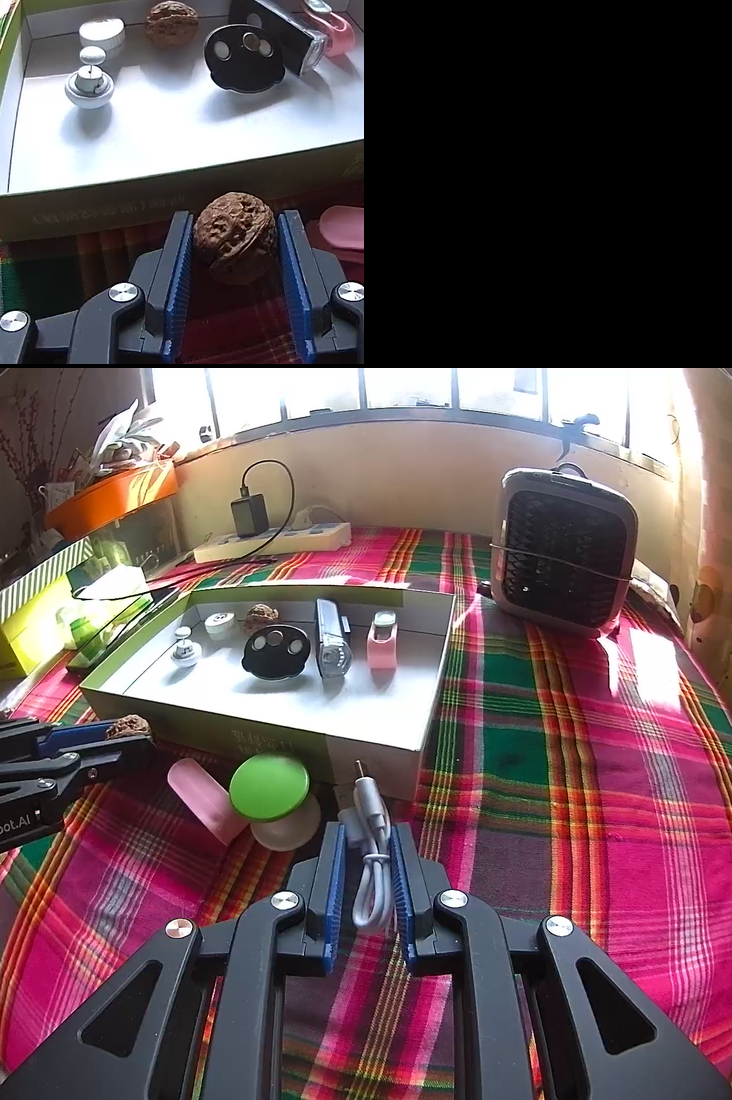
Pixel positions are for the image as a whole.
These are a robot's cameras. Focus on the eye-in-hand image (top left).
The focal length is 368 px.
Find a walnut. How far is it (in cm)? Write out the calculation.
Location: (172, 24)
Endpoints: (145, 23), (198, 23)
Apparent size = 198 - 145 = 53 px
Physical size ≈ 3.1 cm
Distance = focal length · physical size / apparent size = 368 · 3.1 / 53 = 21.5 cm
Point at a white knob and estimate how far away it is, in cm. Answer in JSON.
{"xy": [90, 87], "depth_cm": 17.2}
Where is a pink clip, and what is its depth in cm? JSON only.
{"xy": [332, 24], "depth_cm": 23.5}
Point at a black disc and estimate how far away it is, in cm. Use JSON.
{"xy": [243, 57], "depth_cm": 19.8}
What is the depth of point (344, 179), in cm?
16.5
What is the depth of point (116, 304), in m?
0.074
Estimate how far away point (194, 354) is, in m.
0.116
